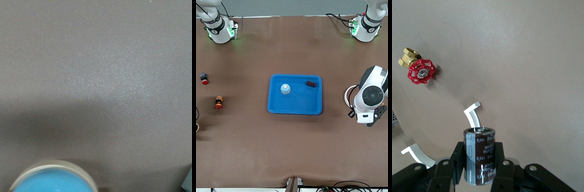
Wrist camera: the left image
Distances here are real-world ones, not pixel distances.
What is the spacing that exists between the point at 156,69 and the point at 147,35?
24 millimetres

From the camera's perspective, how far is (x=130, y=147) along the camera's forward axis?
0.163 m

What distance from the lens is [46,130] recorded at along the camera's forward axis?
15.9 cm

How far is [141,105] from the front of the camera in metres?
0.165

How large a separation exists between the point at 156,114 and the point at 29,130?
87 millimetres

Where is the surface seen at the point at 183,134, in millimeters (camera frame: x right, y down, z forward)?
(59, 27, 166)

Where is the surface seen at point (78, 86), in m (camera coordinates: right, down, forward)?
(-0.012, -0.006, 0.162)

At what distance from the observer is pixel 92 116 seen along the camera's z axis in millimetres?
162

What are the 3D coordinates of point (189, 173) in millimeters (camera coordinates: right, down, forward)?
(64, 53, 164)

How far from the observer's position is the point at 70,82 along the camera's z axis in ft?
0.530

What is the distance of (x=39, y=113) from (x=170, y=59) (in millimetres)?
96

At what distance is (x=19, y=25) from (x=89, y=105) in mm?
72

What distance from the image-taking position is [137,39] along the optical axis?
16.6 cm

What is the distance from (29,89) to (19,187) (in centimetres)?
6.4

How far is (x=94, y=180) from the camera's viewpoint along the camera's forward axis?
0.528 ft

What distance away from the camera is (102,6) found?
0.165 m

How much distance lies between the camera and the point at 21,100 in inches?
6.23

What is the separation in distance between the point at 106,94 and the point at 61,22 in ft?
0.188
